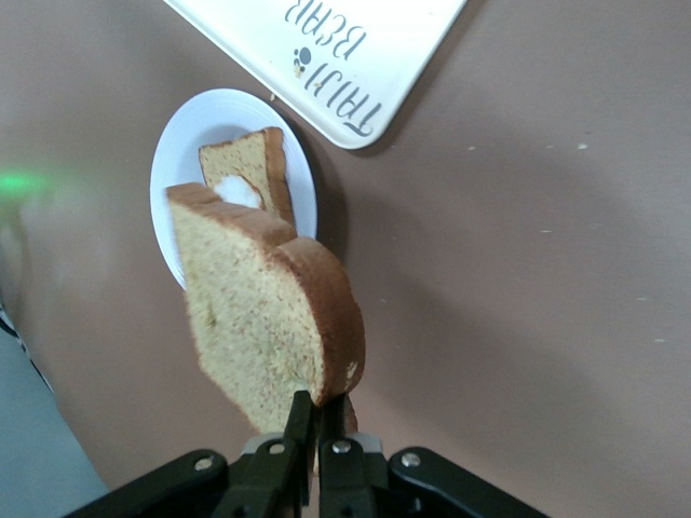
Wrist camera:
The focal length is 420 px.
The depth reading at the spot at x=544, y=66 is 0.276 m.
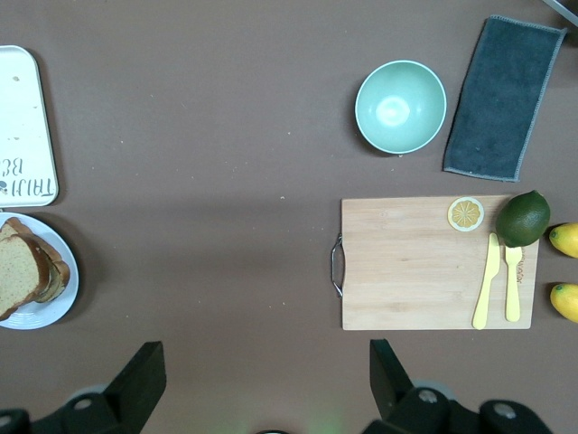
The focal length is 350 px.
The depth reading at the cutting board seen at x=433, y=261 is 0.599 m.
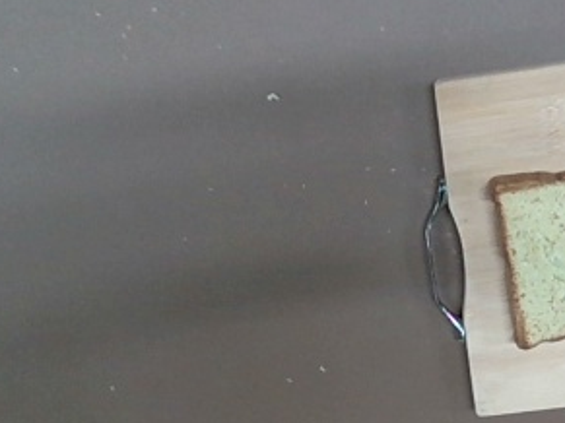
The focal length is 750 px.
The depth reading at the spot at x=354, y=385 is 0.534 m.
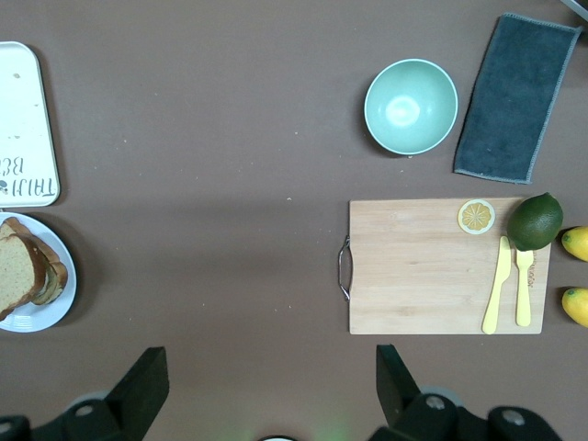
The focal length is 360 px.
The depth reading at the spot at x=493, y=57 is 0.535 m.
